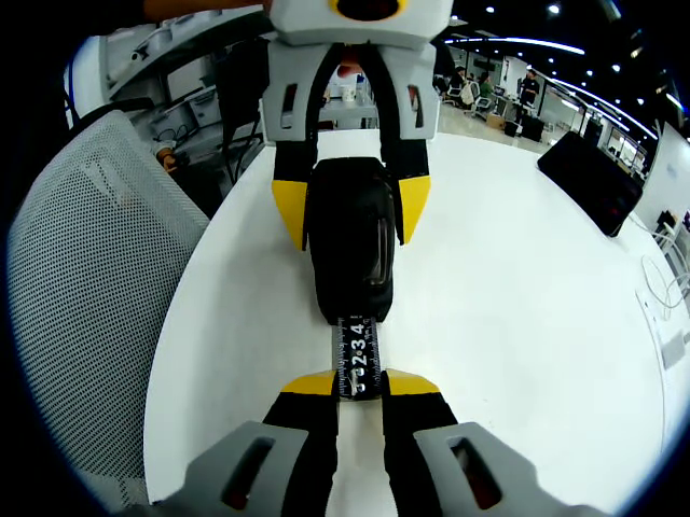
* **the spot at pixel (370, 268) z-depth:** 5 inches
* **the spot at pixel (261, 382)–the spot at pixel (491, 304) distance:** 7 inches
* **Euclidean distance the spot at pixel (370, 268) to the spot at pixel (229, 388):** 5 inches
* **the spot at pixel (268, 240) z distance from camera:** 8 inches
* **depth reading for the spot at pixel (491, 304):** 6 inches
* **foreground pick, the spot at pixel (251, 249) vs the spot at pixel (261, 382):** the spot at pixel (261, 382)
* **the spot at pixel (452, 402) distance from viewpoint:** 4 inches
